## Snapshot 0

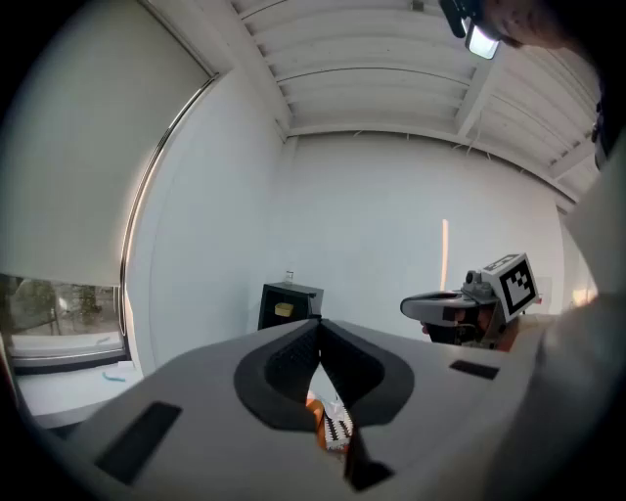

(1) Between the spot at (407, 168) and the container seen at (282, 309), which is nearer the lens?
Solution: The container seen at (282, 309) is closest.
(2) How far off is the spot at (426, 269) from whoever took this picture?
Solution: I'd say 42.3 in.
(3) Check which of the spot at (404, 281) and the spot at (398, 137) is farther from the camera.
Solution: That would be the spot at (398, 137).
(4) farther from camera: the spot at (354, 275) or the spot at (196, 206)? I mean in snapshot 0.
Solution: The farther one is the spot at (354, 275).
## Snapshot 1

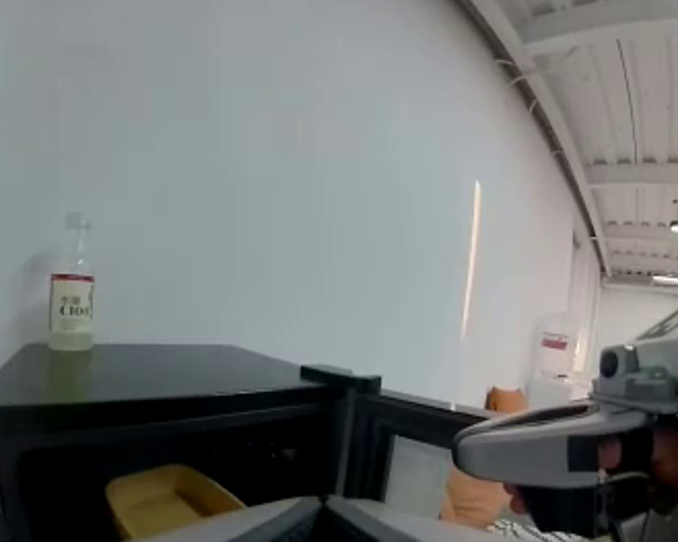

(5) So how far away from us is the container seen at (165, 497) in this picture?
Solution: It's about 10.9 in away.
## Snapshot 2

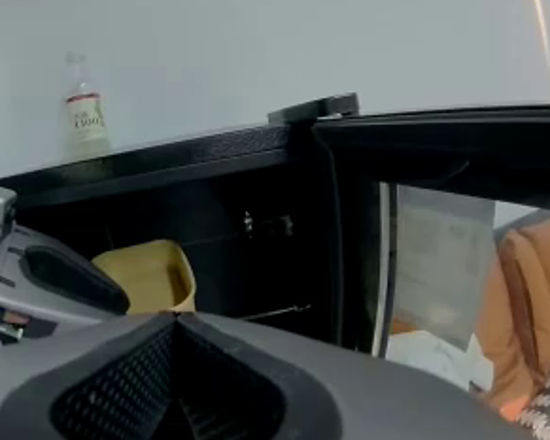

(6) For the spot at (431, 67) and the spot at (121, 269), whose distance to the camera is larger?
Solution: Probably the spot at (431, 67).
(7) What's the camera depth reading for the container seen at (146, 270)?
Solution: I'd estimate 13.8 in.
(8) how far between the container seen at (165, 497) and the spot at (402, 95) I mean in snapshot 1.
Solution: Best guess: 49.2 in.
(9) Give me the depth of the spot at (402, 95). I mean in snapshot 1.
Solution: Looks like 41.5 in.
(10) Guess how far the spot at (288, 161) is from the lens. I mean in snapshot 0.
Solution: Estimated at 60.9 in.
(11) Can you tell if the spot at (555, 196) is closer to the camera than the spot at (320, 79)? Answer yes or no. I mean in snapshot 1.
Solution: no
